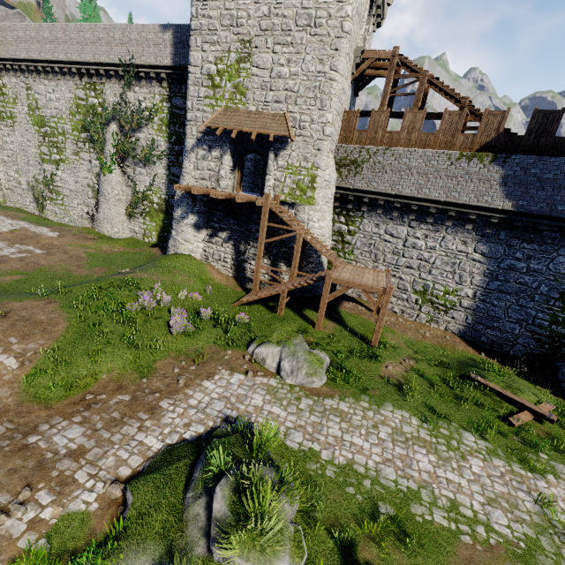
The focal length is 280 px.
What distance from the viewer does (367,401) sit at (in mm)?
10734

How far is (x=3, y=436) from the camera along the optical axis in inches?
281

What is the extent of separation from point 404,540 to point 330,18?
21.6 meters

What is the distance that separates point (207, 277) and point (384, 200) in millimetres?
12541

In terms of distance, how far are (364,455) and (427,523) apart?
6.71 feet

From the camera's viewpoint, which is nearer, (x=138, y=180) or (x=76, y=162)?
(x=138, y=180)

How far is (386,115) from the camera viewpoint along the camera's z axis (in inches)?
674

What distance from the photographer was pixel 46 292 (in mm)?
13555

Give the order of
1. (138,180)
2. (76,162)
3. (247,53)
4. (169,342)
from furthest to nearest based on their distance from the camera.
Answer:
(76,162) > (138,180) > (247,53) > (169,342)

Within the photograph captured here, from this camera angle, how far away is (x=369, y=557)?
239 inches

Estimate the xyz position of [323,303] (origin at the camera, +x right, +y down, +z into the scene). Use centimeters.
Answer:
(214, 108, 1473)

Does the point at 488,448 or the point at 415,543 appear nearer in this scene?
the point at 415,543

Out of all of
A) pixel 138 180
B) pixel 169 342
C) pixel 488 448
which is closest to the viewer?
pixel 488 448

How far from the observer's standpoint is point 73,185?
1069 inches

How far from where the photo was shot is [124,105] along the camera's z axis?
918 inches

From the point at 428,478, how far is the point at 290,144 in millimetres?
17033

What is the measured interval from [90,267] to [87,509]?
56.8 ft

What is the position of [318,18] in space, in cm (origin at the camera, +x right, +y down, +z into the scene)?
(191, -1407, 1509)

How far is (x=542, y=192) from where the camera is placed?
1355 cm

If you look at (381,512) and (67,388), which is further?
(67,388)

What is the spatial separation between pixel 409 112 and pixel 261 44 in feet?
30.8

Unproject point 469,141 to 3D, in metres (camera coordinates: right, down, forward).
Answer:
(10.05, -7.58, 15.21)

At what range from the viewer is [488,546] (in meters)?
6.64
